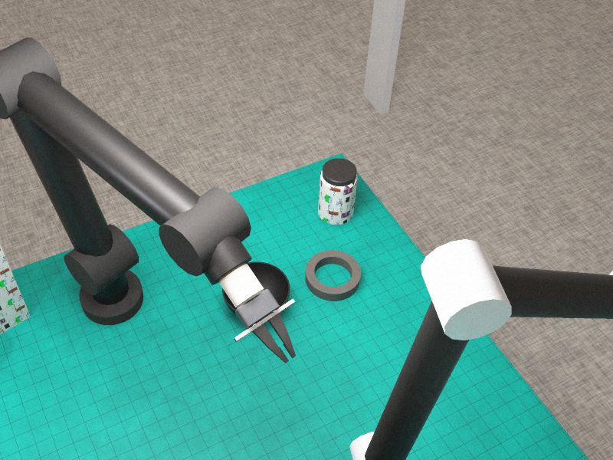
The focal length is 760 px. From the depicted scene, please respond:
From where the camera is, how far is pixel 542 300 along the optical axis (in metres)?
0.876

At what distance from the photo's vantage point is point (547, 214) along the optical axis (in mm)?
2570

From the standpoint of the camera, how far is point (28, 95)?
112.2cm

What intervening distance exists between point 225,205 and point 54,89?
31.7 cm

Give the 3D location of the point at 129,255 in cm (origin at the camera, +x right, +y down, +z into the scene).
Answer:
(-31.9, 4.6, 137.4)

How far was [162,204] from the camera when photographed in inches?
42.39

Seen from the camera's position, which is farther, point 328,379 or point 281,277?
point 281,277

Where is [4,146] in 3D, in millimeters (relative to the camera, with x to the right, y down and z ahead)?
(-1065, -294, 2689)

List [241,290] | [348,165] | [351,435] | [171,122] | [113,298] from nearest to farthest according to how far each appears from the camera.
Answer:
[241,290] → [351,435] → [113,298] → [348,165] → [171,122]

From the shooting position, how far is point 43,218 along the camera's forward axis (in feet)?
8.129

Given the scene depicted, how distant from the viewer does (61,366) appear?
54.60 inches

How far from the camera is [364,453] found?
3.781 feet

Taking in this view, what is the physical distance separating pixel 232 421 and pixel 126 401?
19.3 cm

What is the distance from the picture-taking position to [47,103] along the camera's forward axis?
1.117m

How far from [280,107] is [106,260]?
163.7 cm

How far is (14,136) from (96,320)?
1528 millimetres

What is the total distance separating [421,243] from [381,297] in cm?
98.3

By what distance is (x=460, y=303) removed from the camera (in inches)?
31.13

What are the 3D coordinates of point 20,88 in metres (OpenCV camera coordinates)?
(-0.423, -0.209, 1.125)

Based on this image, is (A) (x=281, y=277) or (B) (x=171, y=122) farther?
(B) (x=171, y=122)

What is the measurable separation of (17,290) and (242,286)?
0.542 m

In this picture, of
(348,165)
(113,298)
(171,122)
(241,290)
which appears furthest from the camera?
(171,122)

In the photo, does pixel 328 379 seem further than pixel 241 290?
Yes
